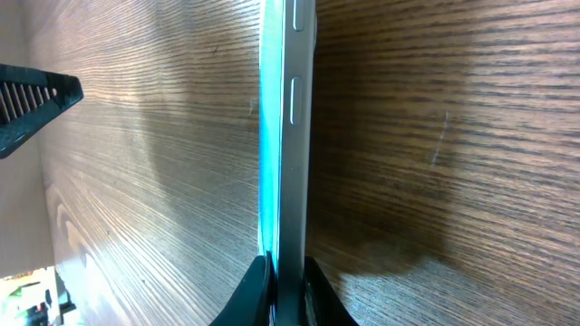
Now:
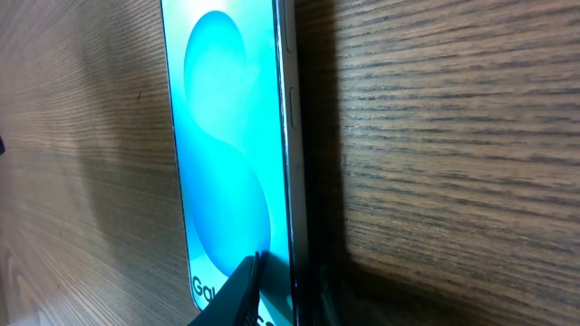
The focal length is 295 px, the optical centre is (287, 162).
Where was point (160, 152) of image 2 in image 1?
[234, 106]
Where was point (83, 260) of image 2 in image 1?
[136, 209]
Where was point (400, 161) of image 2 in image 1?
[513, 118]
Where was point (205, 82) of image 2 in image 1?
hidden
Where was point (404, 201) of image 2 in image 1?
[512, 158]
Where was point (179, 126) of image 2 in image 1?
[267, 77]
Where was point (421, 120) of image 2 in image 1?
[548, 76]
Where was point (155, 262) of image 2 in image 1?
[215, 212]
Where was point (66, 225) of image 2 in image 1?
[121, 175]
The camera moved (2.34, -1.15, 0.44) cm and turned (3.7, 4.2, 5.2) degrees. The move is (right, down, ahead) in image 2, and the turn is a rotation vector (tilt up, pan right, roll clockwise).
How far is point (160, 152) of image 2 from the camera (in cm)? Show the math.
Match in image 1: (234, 106)
Lens distortion: small
Corrected for the turn = (234, 106) rotated by (-3.7, -4.2, -5.2) degrees = (208, 131)
Disparity in x = 208 - 160 = 48 px
Pixels from centre = 208 - 287 = -79 px
Depth = (focal length × move right - pixels from centre × move ahead) / disparity = (295 × 2.34 - (-79) × 0.44) / 48 = (690.3 - (-34.76)) / 48 = 725.06 / 48 = 15.1 cm
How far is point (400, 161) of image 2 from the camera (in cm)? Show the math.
Match in image 1: (513, 118)
Lens distortion: small
Corrected for the turn = (513, 118) rotated by (-3.7, -4.2, -5.2) degrees = (475, 121)
Disparity in x = 475 - 400 = 75 px
Pixels from centre = 475 - 287 = 188 px
Depth = (focal length × move right - pixels from centre × move ahead) / disparity = (295 × 2.34 - 188 × 0.44) / 75 = (690.3 - 82.72) / 75 = 607.58 / 75 = 8.1 cm
